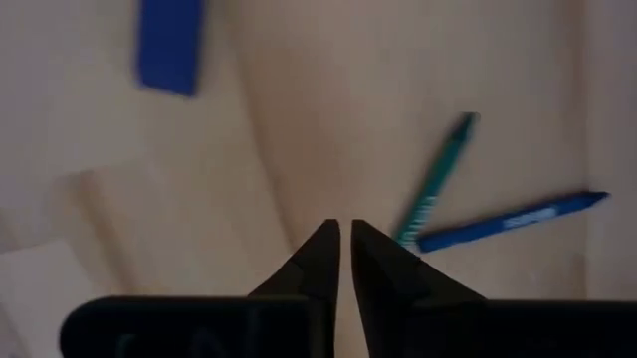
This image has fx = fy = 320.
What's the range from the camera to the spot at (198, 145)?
about 133 mm

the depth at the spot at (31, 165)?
about 130 mm

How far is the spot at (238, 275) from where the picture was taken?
about 150 mm

